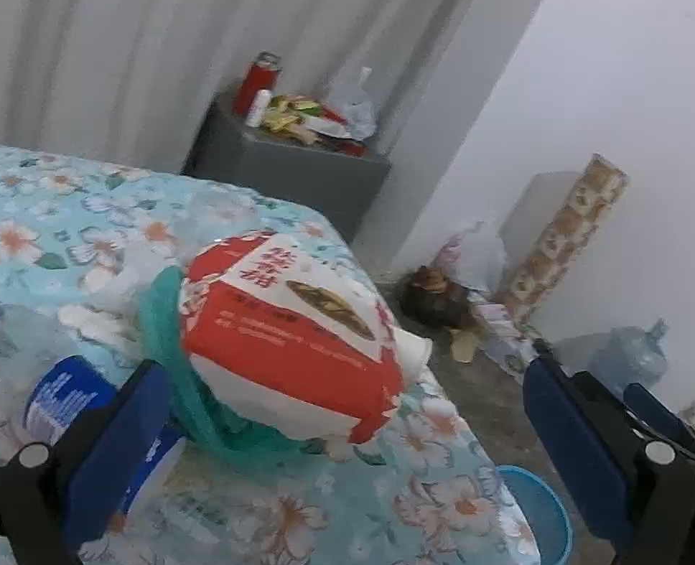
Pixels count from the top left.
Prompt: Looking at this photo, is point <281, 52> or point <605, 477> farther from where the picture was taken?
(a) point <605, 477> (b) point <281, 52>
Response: (b)

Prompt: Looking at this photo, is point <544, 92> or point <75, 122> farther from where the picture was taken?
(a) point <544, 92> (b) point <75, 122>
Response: (a)

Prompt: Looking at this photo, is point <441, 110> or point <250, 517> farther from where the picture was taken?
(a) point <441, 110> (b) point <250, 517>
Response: (a)

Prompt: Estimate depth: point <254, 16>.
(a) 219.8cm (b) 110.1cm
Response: (b)

